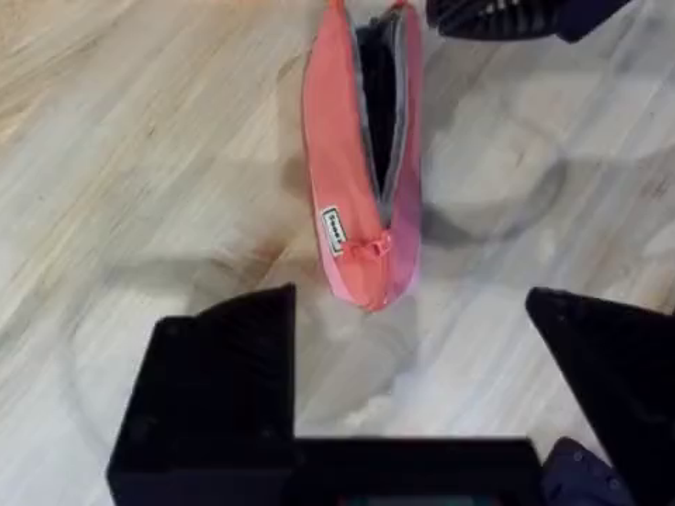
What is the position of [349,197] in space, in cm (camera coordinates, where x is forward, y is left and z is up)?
(36.4, -0.8, 3.9)

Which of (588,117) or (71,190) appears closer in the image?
(71,190)

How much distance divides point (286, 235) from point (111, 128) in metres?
0.167

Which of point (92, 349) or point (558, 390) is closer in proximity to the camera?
point (92, 349)

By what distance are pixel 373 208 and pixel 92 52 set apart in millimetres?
271

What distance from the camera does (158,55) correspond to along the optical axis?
0.420 m

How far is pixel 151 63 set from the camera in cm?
41.8

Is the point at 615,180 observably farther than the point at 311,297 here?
Yes

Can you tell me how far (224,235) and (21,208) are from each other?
0.523ft

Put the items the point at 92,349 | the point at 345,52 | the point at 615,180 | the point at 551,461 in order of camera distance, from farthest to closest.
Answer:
the point at 615,180 → the point at 551,461 → the point at 92,349 → the point at 345,52

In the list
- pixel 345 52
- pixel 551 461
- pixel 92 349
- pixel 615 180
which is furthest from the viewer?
pixel 615 180

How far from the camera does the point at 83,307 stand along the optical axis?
38.8cm

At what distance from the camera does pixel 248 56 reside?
0.436 m

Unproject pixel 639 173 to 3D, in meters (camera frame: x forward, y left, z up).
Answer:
(0.503, -0.280, 0.074)

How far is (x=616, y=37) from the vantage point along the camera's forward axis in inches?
20.21

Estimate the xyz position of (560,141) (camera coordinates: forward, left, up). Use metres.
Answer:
(0.489, -0.203, 0.103)

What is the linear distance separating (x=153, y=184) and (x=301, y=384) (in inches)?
8.00

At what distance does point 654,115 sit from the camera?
1.682ft

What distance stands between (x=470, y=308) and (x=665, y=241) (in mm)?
203

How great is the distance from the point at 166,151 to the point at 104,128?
0.052 metres

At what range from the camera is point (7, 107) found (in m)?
0.391

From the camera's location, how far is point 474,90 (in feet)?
1.564

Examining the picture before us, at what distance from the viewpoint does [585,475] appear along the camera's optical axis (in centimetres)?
44.8
